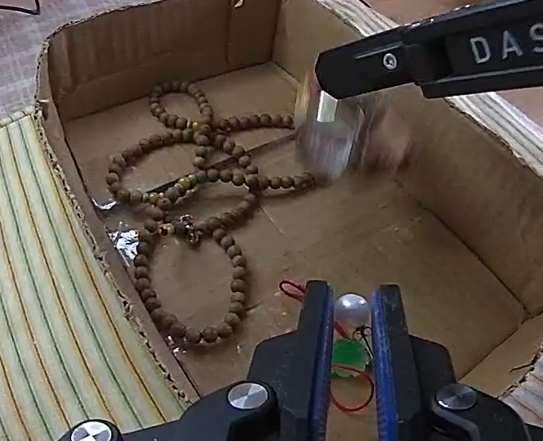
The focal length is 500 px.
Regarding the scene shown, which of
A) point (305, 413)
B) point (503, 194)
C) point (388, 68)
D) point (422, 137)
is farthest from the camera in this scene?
point (422, 137)

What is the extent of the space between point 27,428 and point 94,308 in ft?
0.212

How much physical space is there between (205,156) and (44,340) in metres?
0.126

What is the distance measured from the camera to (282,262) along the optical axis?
237 mm

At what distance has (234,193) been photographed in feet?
0.858

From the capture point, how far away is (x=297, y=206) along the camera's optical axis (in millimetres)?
260

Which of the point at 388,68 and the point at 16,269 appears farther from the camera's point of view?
the point at 16,269

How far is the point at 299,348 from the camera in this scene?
0.315ft

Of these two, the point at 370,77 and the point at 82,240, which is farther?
the point at 82,240

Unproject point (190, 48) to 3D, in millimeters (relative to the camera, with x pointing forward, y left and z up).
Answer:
(301, 53, 106)

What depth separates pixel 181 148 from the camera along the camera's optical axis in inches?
10.78

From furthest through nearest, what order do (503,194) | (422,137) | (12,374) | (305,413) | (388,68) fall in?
(422,137), (503,194), (12,374), (388,68), (305,413)

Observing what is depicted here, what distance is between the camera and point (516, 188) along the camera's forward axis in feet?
0.706

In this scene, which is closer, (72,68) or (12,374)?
(12,374)

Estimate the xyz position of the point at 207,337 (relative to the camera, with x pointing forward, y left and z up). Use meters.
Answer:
(0.203, 0.027, -0.048)

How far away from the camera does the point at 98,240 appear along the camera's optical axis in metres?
0.173

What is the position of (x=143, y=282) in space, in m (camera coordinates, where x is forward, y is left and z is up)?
(0.220, 0.058, -0.028)

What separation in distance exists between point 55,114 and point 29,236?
62 mm

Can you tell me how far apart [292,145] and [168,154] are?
71mm

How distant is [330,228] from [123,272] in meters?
0.106

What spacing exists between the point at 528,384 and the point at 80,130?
10.78 inches

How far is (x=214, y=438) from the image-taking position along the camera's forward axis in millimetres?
72

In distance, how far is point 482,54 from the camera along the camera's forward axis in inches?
3.71
